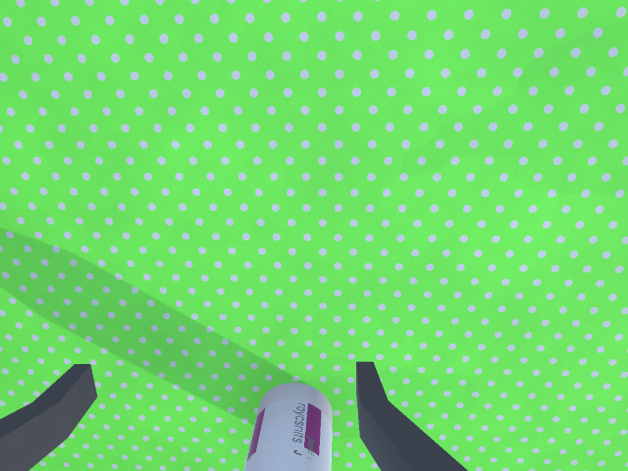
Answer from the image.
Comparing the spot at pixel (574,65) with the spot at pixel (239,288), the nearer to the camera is the spot at pixel (574,65).
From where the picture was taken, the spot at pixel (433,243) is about 241 mm away.
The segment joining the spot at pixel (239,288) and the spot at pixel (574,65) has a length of 193 mm.
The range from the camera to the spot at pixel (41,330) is 272 mm.
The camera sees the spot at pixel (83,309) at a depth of 266 mm.
